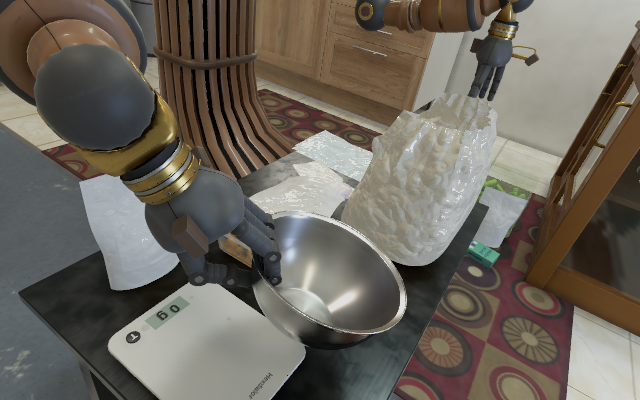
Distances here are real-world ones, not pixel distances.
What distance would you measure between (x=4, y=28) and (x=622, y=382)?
1.392m

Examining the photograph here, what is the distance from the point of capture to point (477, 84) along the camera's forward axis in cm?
86.7

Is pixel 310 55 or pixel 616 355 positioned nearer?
pixel 616 355

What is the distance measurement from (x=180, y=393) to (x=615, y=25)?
2.427 metres

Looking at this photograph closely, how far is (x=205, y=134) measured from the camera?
3.344 ft

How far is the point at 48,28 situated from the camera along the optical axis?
0.282 m

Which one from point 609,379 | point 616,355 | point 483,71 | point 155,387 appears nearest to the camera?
point 155,387

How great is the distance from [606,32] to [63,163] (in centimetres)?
256.2

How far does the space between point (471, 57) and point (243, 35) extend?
68.56 inches

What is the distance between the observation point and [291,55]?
2.306 meters

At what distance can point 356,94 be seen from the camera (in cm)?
223.2

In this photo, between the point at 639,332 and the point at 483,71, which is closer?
the point at 483,71

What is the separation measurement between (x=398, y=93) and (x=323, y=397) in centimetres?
179.7

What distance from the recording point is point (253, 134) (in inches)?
43.70

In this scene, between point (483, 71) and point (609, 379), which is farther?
point (609, 379)

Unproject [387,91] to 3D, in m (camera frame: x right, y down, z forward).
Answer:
(0.370, -0.595, 2.058)

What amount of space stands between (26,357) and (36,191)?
2.204 feet

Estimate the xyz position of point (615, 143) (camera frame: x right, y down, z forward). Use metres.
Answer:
(0.761, -0.145, 0.967)

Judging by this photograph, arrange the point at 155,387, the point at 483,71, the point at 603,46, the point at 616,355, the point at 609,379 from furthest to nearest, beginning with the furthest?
the point at 603,46, the point at 616,355, the point at 609,379, the point at 483,71, the point at 155,387

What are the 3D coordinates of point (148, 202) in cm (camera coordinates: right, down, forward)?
(-14.3, 0.2, 31.3)

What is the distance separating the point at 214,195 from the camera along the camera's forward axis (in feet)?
1.086

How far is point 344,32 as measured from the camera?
2.050 meters

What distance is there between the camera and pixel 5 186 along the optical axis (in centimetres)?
126.9
